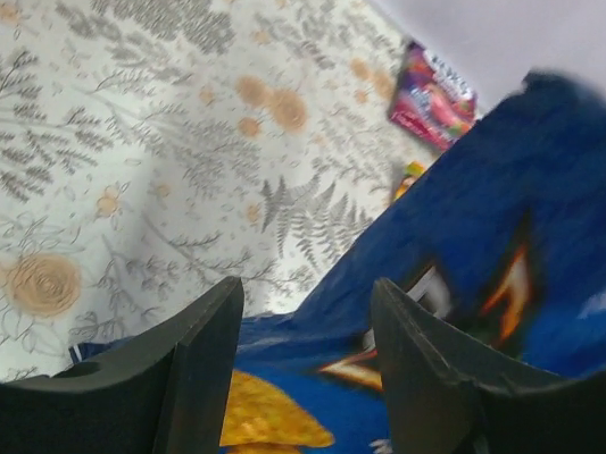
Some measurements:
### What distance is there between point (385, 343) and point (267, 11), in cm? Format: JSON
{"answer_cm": 41.9}

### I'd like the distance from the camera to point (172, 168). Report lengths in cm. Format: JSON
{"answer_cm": 34.5}

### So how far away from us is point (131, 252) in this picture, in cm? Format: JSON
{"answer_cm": 31.0}

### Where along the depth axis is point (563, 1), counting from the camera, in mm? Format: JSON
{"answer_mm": 553}

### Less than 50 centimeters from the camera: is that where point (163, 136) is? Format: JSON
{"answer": true}

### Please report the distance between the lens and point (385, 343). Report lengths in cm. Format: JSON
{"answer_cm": 12.8}

